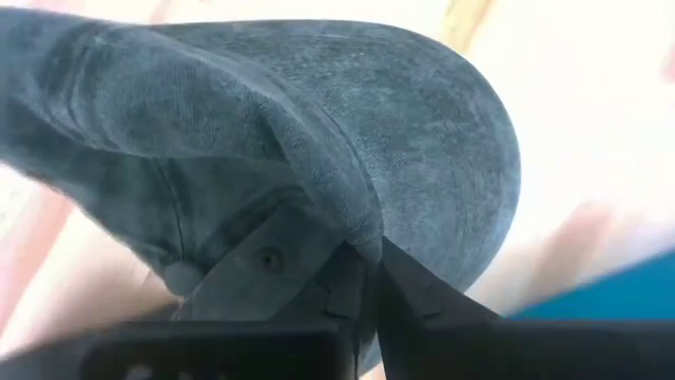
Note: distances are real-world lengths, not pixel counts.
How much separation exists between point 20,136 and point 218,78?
92 mm

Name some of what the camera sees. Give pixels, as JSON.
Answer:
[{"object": "dark grey-green hat", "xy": [315, 126]}]

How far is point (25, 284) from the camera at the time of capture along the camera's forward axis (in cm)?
15.6

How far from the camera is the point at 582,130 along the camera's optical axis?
0.208m

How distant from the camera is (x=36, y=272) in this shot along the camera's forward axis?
157 mm

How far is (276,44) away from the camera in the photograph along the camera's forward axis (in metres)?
0.132

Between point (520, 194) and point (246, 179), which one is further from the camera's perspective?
point (520, 194)

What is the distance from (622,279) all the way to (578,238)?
3.8 cm

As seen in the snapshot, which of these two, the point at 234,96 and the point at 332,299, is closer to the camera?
the point at 332,299

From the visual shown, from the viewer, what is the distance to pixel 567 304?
0.209m

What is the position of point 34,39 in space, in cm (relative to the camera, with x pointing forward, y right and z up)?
(12.1, -10.7, 5.4)

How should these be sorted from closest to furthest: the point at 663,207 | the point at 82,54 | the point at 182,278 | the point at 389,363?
the point at 389,363, the point at 82,54, the point at 182,278, the point at 663,207

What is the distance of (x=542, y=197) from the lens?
20.9 centimetres

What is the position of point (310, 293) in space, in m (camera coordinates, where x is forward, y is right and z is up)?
(0.068, -0.005, -0.020)

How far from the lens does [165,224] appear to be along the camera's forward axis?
14.0cm

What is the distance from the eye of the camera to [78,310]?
16.3cm

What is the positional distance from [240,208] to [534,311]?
0.625 ft

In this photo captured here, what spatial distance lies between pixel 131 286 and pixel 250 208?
86 millimetres
